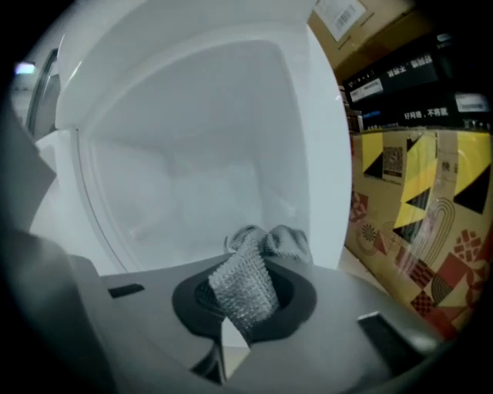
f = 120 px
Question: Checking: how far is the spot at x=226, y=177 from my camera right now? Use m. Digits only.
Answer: 0.233

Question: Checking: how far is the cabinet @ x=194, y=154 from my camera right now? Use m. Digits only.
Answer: 0.221

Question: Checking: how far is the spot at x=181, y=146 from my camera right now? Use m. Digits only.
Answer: 0.215

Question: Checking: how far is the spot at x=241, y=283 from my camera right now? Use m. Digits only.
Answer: 0.069

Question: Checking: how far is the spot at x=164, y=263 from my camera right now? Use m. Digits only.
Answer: 0.259

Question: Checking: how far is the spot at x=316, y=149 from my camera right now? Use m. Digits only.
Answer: 0.079

